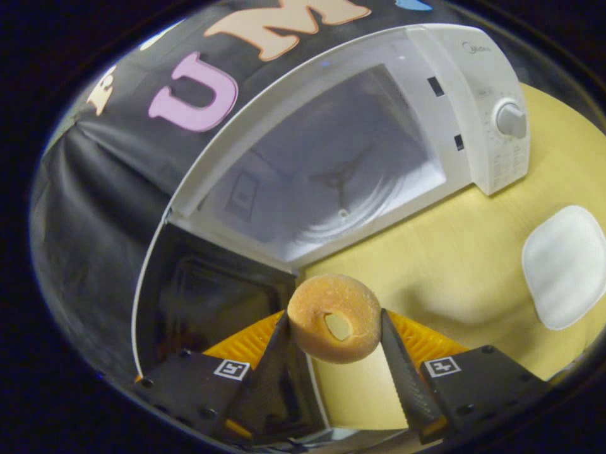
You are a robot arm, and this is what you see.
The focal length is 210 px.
1. Quick sanity check: pixel column 297, row 155 more than 17 cm out from the camera?
A) Yes
B) No
A) Yes
2. From where this photo was taken, how far away is pixel column 452, row 185?
A) 6.5 cm
B) 20.4 cm
C) 11.5 cm
B) 20.4 cm
3. Camera-wise, pixel column 294, row 333 or pixel column 425, row 302, which is closer?
A) pixel column 294, row 333
B) pixel column 425, row 302
A) pixel column 294, row 333
